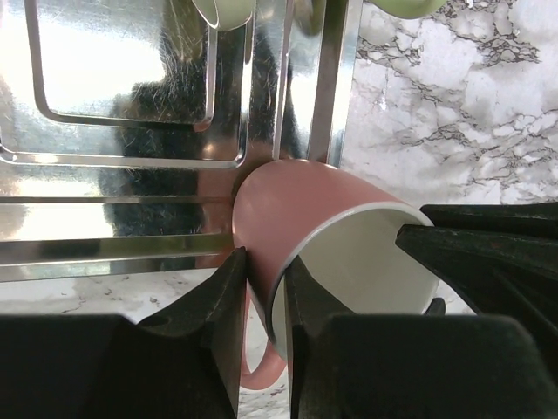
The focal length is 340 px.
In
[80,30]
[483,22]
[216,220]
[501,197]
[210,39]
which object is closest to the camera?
[80,30]

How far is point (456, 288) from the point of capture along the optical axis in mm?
141

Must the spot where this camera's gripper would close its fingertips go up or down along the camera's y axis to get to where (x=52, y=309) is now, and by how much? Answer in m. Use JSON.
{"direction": "down", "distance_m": 0.039}

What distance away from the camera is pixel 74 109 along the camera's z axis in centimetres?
17.9

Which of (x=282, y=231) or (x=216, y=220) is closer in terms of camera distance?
(x=282, y=231)

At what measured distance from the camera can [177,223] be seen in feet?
0.707

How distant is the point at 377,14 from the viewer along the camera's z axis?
0.222 meters

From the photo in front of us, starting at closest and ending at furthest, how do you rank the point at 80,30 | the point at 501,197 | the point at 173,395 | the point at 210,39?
the point at 173,395, the point at 80,30, the point at 210,39, the point at 501,197

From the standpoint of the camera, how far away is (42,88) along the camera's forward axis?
17.1 cm

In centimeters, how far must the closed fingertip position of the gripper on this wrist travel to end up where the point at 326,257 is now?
6.4

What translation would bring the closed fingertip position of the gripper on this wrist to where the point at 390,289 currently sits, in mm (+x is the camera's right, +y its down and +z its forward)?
(60, 19, 20)

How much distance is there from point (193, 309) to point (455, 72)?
26.5 centimetres

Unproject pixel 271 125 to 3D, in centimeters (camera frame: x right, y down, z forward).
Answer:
(-0.7, -5.6, 21.8)

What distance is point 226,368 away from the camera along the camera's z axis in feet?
0.264

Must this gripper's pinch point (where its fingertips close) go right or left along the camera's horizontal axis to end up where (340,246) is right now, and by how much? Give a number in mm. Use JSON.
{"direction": "right", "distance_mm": 41}

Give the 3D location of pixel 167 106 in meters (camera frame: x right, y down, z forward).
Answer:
(-0.065, -0.061, 0.194)

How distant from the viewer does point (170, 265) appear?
0.218 meters

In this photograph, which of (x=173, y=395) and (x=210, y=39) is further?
(x=210, y=39)

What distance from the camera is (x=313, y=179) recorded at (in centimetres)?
15.6

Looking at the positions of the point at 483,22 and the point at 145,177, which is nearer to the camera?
the point at 145,177

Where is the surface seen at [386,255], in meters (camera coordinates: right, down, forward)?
(0.054, 0.022, 0.177)

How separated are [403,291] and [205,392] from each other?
0.403ft

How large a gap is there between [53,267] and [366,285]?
17.7 cm

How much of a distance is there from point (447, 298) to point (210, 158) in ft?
0.863

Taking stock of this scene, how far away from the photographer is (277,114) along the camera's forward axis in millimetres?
217

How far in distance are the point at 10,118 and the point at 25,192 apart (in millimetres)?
38

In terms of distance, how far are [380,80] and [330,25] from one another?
5.2 centimetres
